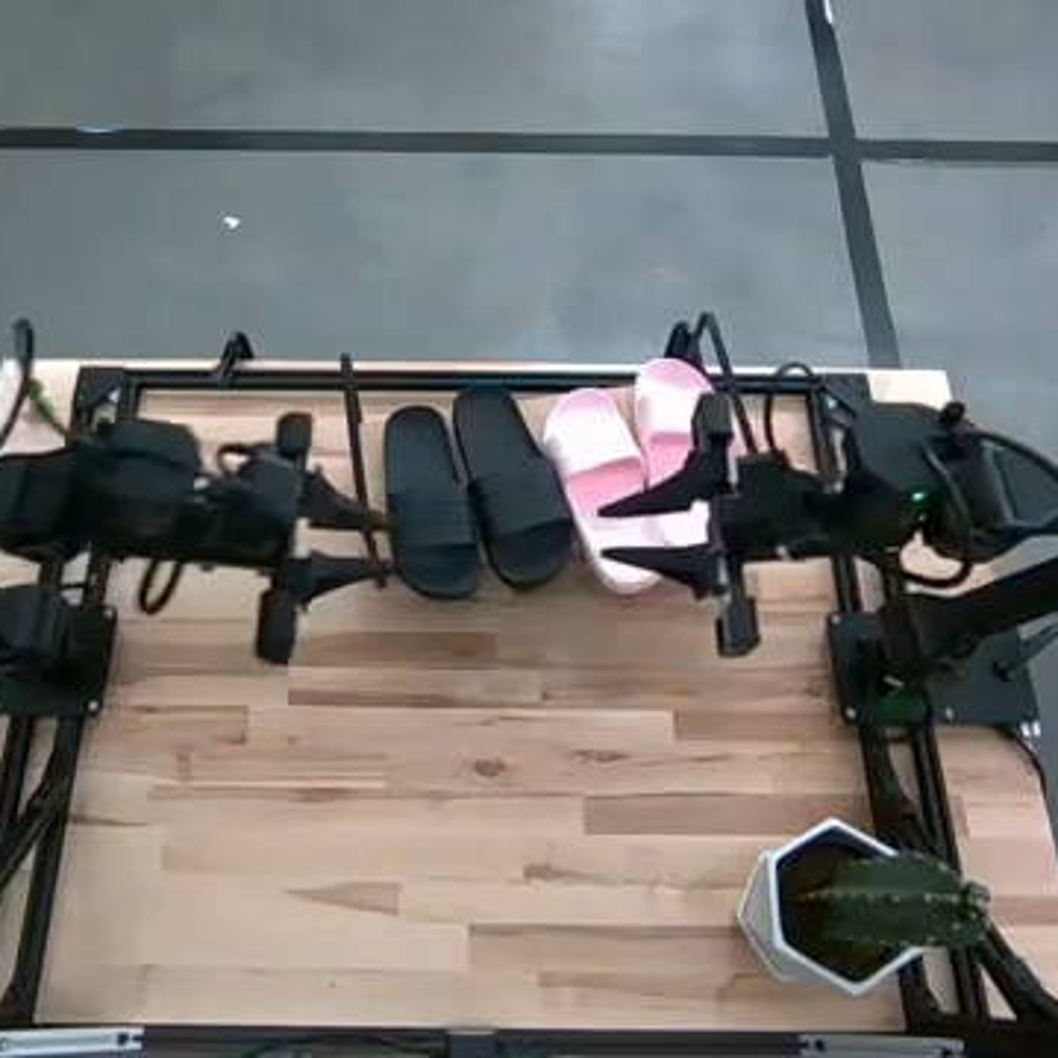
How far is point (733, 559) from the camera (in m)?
0.628
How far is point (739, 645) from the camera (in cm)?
60.0
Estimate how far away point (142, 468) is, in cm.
58.6
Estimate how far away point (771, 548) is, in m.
0.576
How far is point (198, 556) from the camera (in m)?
0.669
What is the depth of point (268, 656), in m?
0.662
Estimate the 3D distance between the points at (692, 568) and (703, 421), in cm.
10.3
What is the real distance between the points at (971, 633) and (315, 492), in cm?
62.0
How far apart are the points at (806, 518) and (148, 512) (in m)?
0.431
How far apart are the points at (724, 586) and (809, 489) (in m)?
0.085
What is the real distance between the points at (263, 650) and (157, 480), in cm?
14.3
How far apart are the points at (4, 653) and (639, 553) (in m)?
0.622
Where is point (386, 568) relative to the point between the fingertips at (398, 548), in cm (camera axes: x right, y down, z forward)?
-0.8, 1.5, -1.7
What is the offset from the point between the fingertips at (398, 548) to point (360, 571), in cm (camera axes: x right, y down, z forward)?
-2.7, 1.7, -2.6
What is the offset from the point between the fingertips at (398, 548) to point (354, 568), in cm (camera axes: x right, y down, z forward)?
-3.1, 1.5, -2.8
